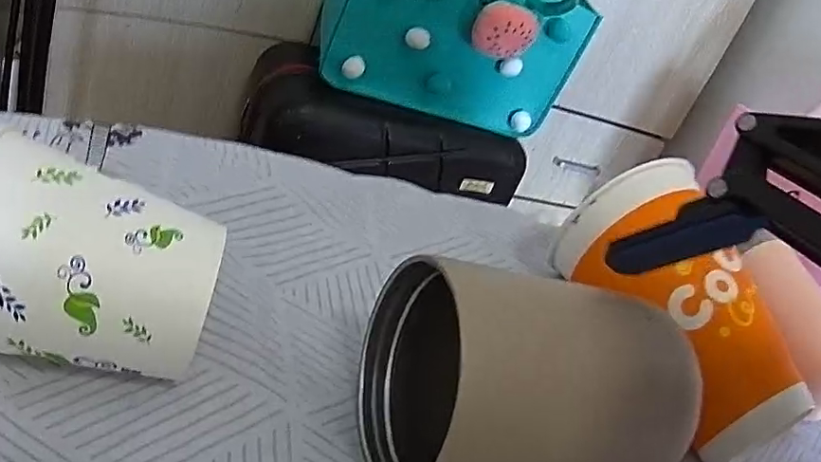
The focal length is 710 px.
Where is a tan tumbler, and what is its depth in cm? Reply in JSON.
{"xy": [524, 385], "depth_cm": 19.7}
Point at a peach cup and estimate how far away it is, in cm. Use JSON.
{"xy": [809, 328], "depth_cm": 34.5}
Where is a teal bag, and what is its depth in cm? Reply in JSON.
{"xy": [458, 15], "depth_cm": 71.6}
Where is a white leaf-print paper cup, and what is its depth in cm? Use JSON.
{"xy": [69, 271], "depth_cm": 17.9}
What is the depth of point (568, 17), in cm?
74.1
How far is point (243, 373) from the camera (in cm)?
24.1
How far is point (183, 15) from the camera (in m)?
0.83
